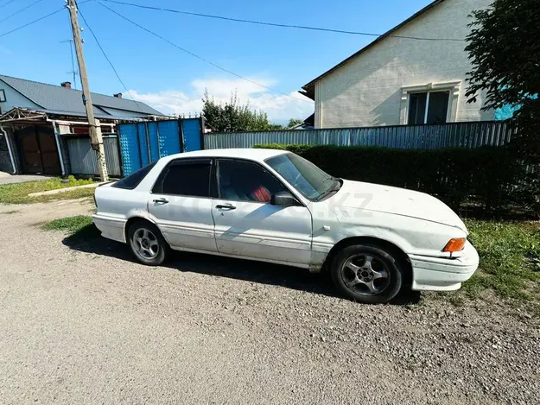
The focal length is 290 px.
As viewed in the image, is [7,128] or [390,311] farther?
[7,128]

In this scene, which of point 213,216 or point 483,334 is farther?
point 213,216

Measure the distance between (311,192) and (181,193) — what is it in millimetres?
1684

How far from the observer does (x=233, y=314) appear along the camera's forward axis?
2908 millimetres

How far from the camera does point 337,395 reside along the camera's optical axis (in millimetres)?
1971

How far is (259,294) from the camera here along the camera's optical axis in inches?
129

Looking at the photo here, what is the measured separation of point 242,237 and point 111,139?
456 inches

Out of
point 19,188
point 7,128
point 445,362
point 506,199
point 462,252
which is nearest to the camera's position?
point 445,362

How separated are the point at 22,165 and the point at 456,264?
793 inches

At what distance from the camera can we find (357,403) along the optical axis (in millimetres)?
1912

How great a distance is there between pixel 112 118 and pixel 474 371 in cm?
2049

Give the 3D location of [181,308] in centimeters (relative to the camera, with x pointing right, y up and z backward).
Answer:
(-92, -110, -303)

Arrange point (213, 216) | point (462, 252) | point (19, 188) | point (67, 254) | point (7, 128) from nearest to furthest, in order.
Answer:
point (462, 252) < point (213, 216) < point (67, 254) < point (19, 188) < point (7, 128)

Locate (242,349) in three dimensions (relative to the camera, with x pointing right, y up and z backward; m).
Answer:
(-0.23, -1.22, -2.43)

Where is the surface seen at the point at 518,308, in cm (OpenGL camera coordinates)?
(243, -104, -284)

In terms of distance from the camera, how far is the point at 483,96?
9.74m

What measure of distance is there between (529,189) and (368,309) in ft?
16.1

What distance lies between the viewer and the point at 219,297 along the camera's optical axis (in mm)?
3225

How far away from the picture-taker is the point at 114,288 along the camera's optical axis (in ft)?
11.4

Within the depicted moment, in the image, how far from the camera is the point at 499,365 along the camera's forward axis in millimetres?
2167

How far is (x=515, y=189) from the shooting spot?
5.64 m

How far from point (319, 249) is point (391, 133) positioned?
6.06 m

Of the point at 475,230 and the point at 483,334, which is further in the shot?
the point at 475,230
